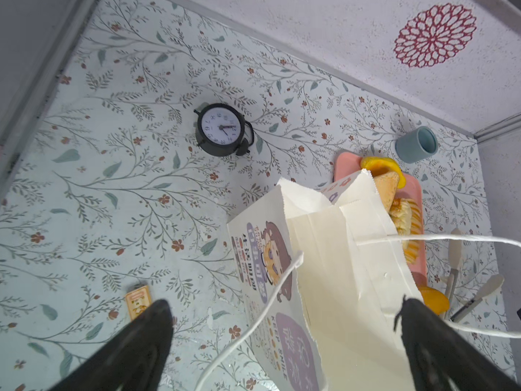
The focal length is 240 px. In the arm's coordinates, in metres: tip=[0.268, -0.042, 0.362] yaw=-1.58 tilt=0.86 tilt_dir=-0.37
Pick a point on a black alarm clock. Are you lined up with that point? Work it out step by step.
Black alarm clock: pixel (222, 124)
Spot straight below the gripper: (206, 275)
Gap right in the picture ~ 0.000 m
Gap up in the picture ~ 0.246 m
Picture right, in the arm's axes = (cos(yaw), sin(yaw)) = (cos(-1.58), sin(-1.58)) = (-0.009, -1.000)
Picture up, in the arm's axes = (-sin(yaw), cos(yaw)) = (1.000, -0.009)
Move = gap right * picture right + gap up * picture up = 0.000 * (-0.009, -1.000) + 0.246 * (1.000, -0.009) = (0.246, -0.002) m
Goal = tip + move = (0.268, -0.042) + (0.246, -0.002) = (0.514, -0.044) m
Distance to move = sqrt(0.246**2 + (-0.002)**2) = 0.246 m
Lined up (within 0.02 m)? 0.246 >= 0.02, so no
